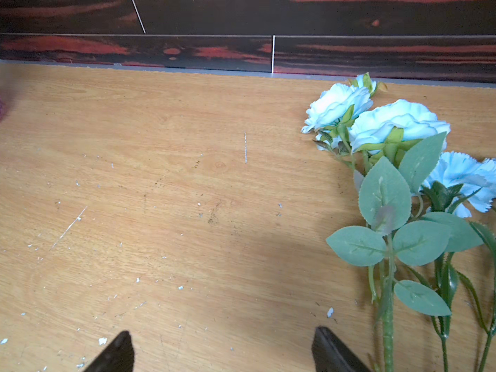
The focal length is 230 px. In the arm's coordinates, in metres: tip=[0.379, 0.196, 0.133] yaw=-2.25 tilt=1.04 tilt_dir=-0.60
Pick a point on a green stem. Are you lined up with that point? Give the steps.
Green stem: at (490, 335)
Where the gripper would land, going straight down: (237, 357)
Offset right in the image ≈ 0.197 m
Offset up in the image ≈ 0.012 m
Image right, in the arm's axes = (cos(yaw), sin(yaw)) = (cos(-2.25), sin(-2.25)) = (-0.628, -0.778)
Image up, in the arm's axes = (-sin(yaw), cos(yaw)) = (0.778, -0.628)
Move = offset right × image right + offset up × image up = 0.197 × (-0.628, -0.778) + 0.012 × (0.778, -0.628) = (-0.114, -0.161) m
Target = tip + move = (0.379, 0.196) + (-0.114, -0.161) = (0.265, 0.035) m
Distance to move = √((-0.114)² + (-0.161)²) = 0.197 m
Lined up (within 0.02 m)? 0.197 ≥ 0.02, so no
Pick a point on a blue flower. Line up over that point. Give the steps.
Blue flower: at (457, 169)
Where the gripper would land, going straight down: (237, 357)
Offset right in the image ≈ 0.204 m
Offset up in the image ≈ 0.133 m
Image right, in the arm's axes = (cos(yaw), sin(yaw)) = (cos(-2.25), sin(-2.25)) = (-0.628, -0.778)
Image up, in the arm's axes = (-sin(yaw), cos(yaw)) = (0.778, -0.628)
Move = offset right × image right + offset up × image up = 0.204 × (-0.628, -0.778) + 0.133 × (0.778, -0.628) = (-0.025, -0.242) m
Target = tip + move = (0.379, 0.196) + (-0.025, -0.242) = (0.354, -0.046) m
Distance to move = √((-0.025)² + (-0.242)²) = 0.243 m
Already lined up (within 0.02 m)? 0.243 ≥ 0.02, so no
